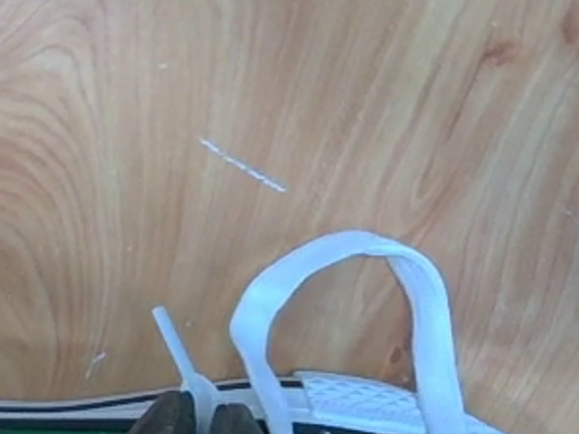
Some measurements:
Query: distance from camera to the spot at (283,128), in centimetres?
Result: 19.3
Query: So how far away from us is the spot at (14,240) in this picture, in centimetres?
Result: 17.8
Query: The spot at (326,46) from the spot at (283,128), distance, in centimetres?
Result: 2.0
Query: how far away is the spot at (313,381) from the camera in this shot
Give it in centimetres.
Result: 19.1
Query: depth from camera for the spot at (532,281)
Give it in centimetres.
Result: 21.9
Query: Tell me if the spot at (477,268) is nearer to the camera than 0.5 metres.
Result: yes
